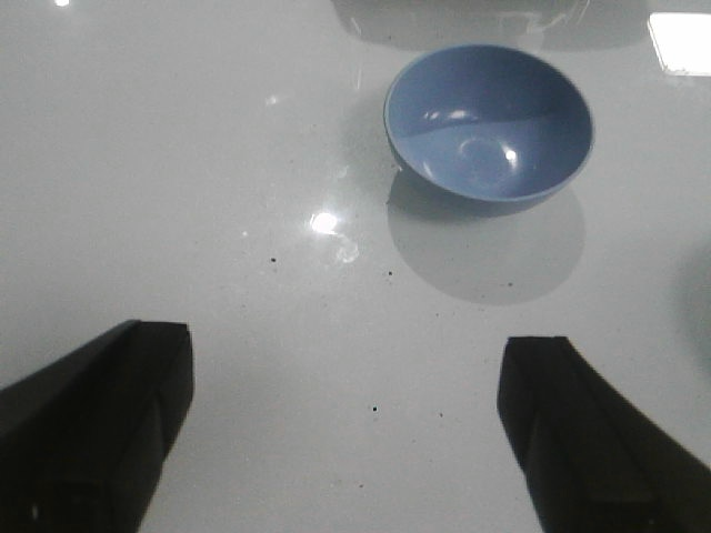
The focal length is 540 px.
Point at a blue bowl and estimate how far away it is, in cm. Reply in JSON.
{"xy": [484, 121], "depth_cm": 41.2}
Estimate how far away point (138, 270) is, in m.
0.359
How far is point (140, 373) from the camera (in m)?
0.091
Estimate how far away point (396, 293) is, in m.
0.352
